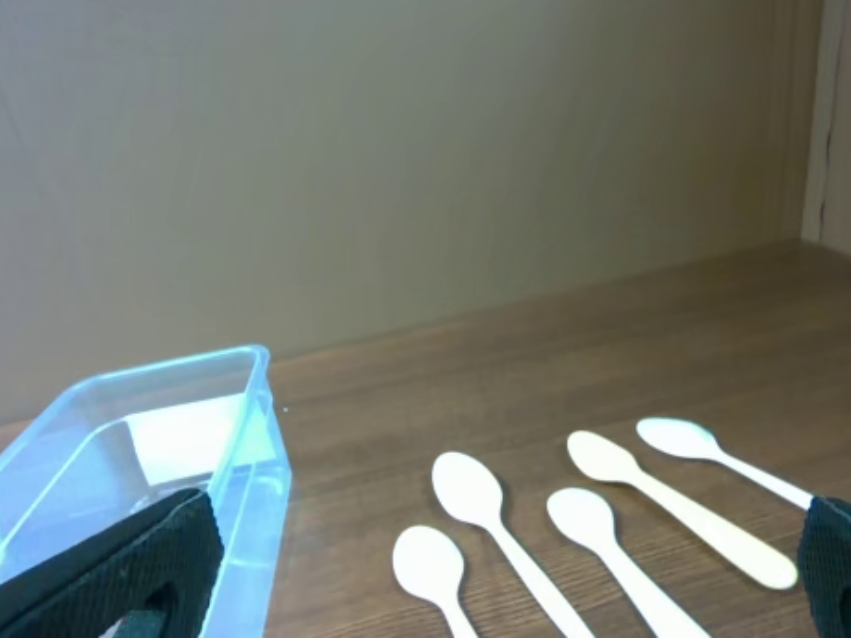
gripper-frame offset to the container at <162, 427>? Go 23.7 centimeters left, 17.6 centimeters down and 26.1 centimeters forward.
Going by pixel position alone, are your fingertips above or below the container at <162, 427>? The fingertips appear below the container at <162, 427> in the 2D image.
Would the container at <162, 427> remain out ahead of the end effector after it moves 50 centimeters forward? no
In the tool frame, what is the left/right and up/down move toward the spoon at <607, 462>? The alignment correction needed for the spoon at <607, 462> in gripper coordinates is 6.4 centimeters right and 19.0 centimeters down.
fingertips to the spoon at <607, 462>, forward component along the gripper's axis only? Approx. 24.5 centimeters.
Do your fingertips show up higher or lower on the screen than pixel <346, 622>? In the image, the fingertips appear higher than pixel <346, 622>.
